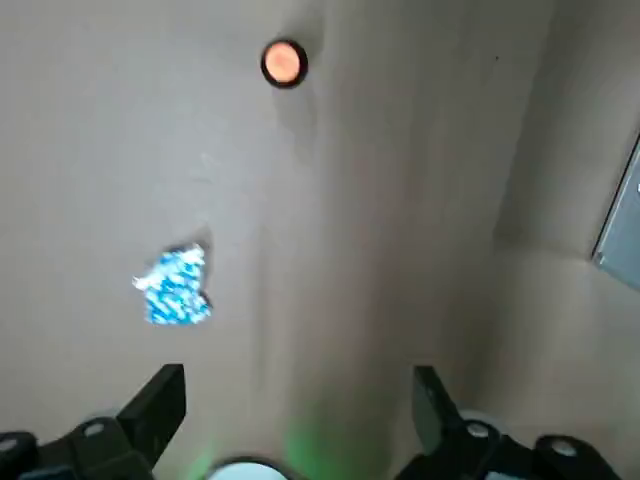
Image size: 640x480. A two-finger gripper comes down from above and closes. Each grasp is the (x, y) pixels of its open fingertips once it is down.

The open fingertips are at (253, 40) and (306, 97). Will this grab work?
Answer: Yes

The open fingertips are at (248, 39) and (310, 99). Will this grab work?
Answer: Yes

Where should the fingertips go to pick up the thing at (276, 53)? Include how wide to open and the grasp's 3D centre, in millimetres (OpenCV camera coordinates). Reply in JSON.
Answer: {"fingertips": [[264, 93], [307, 37]], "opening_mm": 65, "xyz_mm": [-34, -171, 367]}

